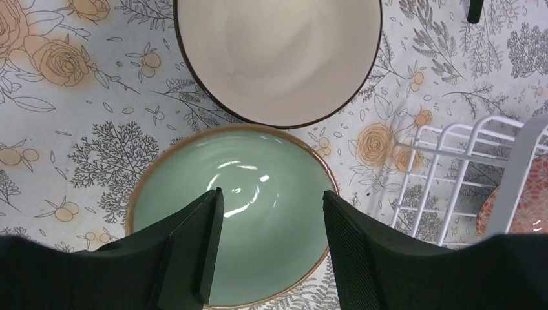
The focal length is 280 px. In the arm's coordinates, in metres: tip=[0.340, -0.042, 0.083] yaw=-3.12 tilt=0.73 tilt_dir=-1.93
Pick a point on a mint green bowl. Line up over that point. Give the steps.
Mint green bowl: pixel (250, 159)
Going straight down, the gripper lands at: (255, 176)
Error right in the image ≈ -0.004 m
Error up in the image ≈ 0.012 m
Image right, in the arm's axes = (cos(yaw), sin(yaw)) = (cos(-3.12), sin(-3.12)) = (-1.000, -0.022)
Image up, in the arm's axes = (-sin(yaw), cos(yaw)) = (0.022, -1.000)
Move = error right × image right + error up × image up = -0.004 × (-1.000, -0.022) + 0.012 × (0.022, -1.000) = (0.004, -0.012) m
New position = tip + move = (0.340, -0.042) + (0.004, -0.012) = (0.344, -0.054) m
Length of the move = √(0.004² + (-0.012)²) = 0.013 m
Already lined up (within 0.02 m)? 0.013 < 0.02, so yes
